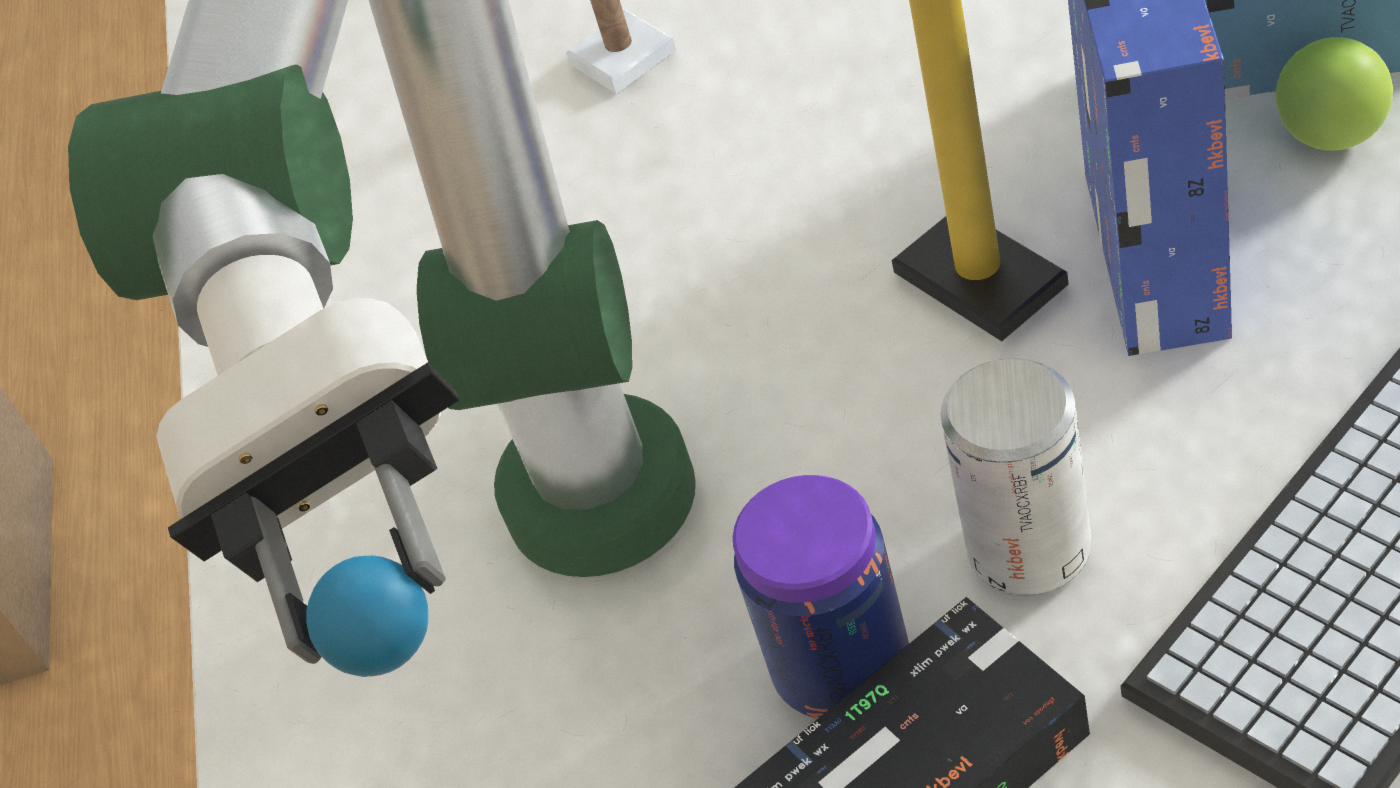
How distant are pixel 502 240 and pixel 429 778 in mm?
293

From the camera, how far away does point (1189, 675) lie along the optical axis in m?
1.016

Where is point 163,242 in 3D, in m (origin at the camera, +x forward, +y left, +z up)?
(0.833, 0.217, 0.061)

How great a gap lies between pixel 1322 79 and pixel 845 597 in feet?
1.506

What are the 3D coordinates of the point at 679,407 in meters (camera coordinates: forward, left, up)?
(1.222, 0.012, -0.008)

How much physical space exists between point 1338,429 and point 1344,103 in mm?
216

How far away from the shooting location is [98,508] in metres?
2.518

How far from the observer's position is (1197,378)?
45.44 inches

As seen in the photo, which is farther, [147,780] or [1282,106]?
[147,780]

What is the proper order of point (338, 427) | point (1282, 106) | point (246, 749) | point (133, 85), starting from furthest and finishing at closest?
1. point (133, 85)
2. point (1282, 106)
3. point (246, 749)
4. point (338, 427)

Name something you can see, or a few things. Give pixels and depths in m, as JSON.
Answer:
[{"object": "ball", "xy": [367, 616], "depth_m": 0.709}, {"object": "jar", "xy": [817, 589], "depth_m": 0.973}]

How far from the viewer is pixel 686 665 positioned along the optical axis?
3.616 ft

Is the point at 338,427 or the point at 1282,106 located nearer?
the point at 338,427

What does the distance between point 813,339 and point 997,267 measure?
4.60 inches

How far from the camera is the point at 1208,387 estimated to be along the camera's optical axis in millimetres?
1149

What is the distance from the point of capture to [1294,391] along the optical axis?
1134 mm

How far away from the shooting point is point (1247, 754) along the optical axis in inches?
38.75

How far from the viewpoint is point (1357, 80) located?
1.195 m
